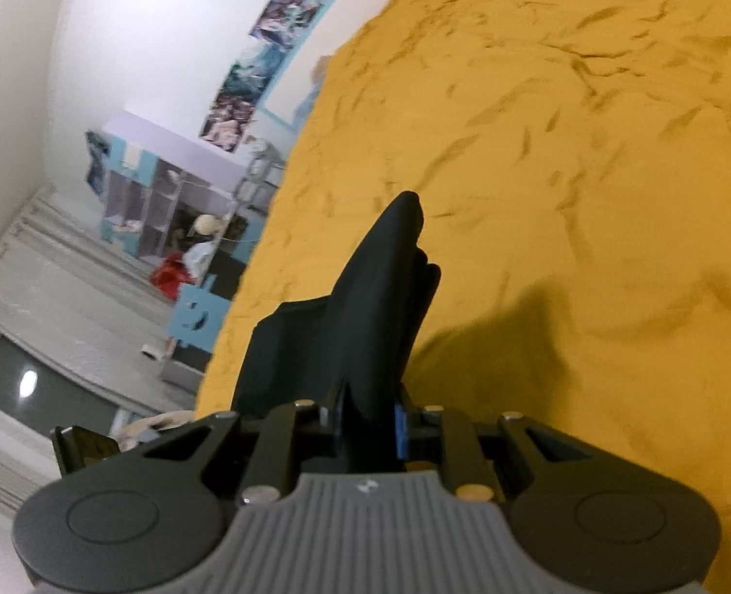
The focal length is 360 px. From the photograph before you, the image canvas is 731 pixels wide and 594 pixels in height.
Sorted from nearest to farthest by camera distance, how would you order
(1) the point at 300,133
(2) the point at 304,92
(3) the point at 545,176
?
(3) the point at 545,176 → (1) the point at 300,133 → (2) the point at 304,92

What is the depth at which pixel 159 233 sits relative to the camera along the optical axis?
260.1cm

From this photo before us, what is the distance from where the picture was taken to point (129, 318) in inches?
97.31

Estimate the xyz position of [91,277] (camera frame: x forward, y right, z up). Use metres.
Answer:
(2.362, -2.268, 0.171)

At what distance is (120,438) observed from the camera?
187.9 cm

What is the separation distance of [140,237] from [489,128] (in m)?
2.909

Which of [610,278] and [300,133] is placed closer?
[610,278]

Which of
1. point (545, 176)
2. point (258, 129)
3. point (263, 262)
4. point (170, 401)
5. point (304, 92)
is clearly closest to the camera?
point (545, 176)

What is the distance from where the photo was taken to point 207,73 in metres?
1.736

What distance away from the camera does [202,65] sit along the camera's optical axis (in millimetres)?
1695

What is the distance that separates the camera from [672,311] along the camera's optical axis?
0.427 ft

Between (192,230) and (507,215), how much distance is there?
9.348 feet

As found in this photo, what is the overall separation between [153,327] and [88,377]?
711 millimetres

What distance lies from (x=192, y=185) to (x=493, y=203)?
2353 millimetres

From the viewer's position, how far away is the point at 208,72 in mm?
1731

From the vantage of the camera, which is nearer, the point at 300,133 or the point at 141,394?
the point at 300,133

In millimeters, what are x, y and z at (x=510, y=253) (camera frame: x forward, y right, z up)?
(280, 119, 36)

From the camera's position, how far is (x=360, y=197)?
0.716 metres

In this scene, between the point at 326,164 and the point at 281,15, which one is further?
the point at 281,15

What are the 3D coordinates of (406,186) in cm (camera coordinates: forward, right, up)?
(54.3, 6.3, 17.2)

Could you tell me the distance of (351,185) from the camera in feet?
2.640

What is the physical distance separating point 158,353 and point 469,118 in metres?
2.711

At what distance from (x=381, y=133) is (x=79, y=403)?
2.754m
